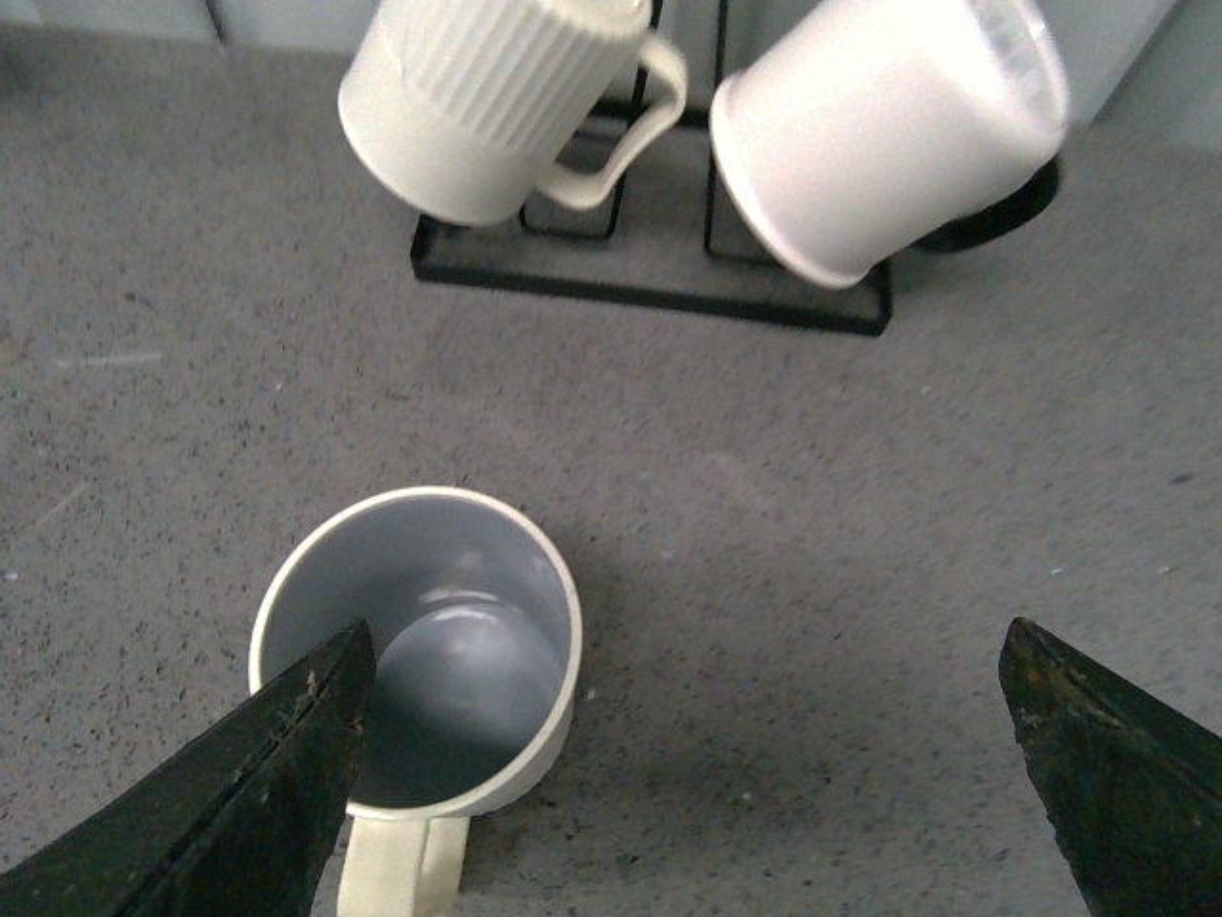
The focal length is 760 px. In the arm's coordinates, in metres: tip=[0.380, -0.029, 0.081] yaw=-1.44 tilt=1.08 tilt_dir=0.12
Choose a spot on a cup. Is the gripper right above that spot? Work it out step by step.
Cup: pixel (464, 96)
Spot straight below the gripper: (621, 821)
Offset right in the image ≈ -0.057 m
Offset up in the image ≈ 0.201 m
Image right, in the arm's axes = (cos(yaw), sin(yaw)) = (cos(-1.44), sin(-1.44)) = (0.130, -0.991)
Image up, in the arm's axes = (-sin(yaw), cos(yaw)) = (0.991, 0.130)
Move = offset right * image right + offset up * image up = -0.057 * (0.130, -0.991) + 0.201 * (0.991, 0.130) = (0.192, 0.083) m
New position = tip + move = (0.380, -0.029) + (0.192, 0.083) = (0.572, 0.054) m
Distance to move = sqrt(0.192^2 + 0.083^2) = 0.209 m
Lined up (within 0.02 m)? 0.209 >= 0.02, so no
